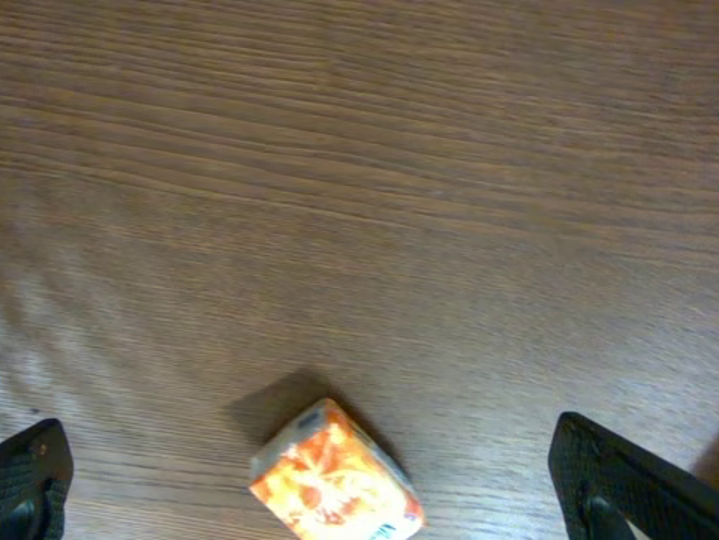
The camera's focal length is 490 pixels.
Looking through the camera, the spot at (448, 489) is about 0.255 m away.
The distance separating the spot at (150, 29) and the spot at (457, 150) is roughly 0.133 m.
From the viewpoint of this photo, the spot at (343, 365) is 0.232 m away.
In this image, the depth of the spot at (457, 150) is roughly 0.205 m.
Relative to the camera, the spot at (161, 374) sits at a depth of 0.231 m.
